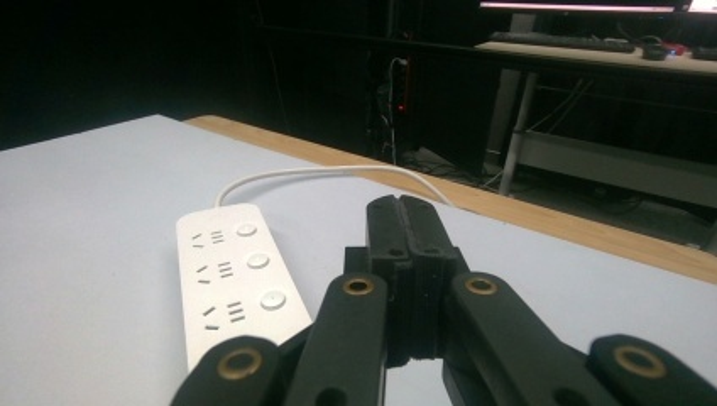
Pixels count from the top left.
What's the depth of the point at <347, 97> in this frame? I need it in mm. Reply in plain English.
Along the camera's viewing axis, the point at <347, 97> is 1654 mm out.
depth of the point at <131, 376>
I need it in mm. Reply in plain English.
From the lens, the point at <131, 376> is about 212 mm away.
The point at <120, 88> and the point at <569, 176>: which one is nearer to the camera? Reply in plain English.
Of the point at <120, 88> and the point at <569, 176>, the shallower in depth is the point at <120, 88>.
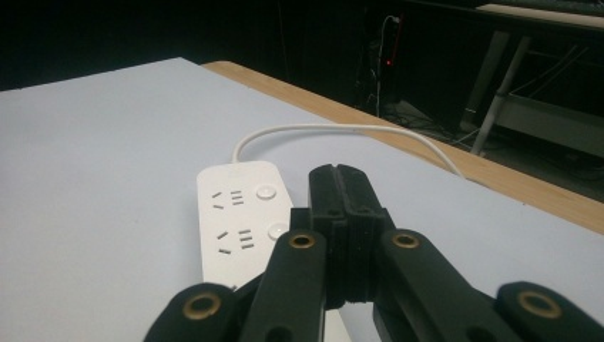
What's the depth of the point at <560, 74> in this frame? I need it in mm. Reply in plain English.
Along the camera's viewing axis, the point at <560, 74> is 1514 mm out.
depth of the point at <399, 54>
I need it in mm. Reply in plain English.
From the lens, the point at <399, 54> is about 2015 mm away.
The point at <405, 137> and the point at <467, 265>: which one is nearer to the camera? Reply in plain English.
Of the point at <405, 137> and the point at <467, 265>, the shallower in depth is the point at <467, 265>.
